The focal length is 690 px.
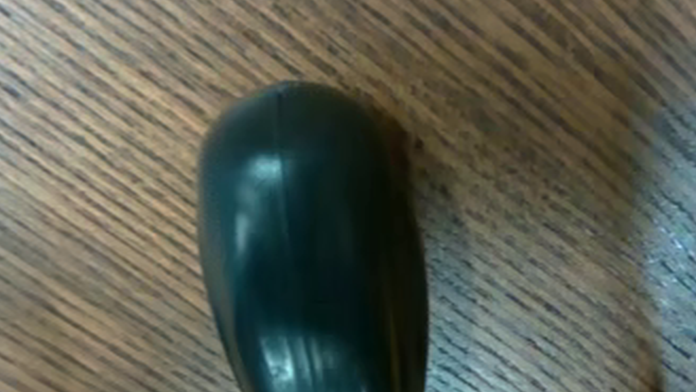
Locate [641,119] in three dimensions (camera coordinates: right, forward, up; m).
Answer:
(0.033, 0.076, 0.008)

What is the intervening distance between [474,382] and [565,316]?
15 millimetres

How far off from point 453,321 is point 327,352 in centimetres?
2.4

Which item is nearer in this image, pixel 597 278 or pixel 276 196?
pixel 276 196

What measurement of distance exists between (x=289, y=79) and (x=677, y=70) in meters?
0.04

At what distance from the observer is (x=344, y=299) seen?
68 millimetres

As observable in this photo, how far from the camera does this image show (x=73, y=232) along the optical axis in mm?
85

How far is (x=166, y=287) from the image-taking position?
88mm

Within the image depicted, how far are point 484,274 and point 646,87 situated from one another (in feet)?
0.09

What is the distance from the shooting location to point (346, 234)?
0.215ft

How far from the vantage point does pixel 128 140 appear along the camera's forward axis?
8.0 cm

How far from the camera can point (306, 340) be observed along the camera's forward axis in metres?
0.07

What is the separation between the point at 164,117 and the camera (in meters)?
0.08

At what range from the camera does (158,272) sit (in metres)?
0.09

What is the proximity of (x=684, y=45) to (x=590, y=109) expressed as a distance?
1.1cm

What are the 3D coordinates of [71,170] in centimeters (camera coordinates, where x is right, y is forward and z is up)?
(-3.3, 8.2, 0.3)

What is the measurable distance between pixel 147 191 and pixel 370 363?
0.03m

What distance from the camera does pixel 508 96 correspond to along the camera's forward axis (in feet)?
0.25

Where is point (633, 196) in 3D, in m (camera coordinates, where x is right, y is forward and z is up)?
(0.033, 0.080, 0.000)
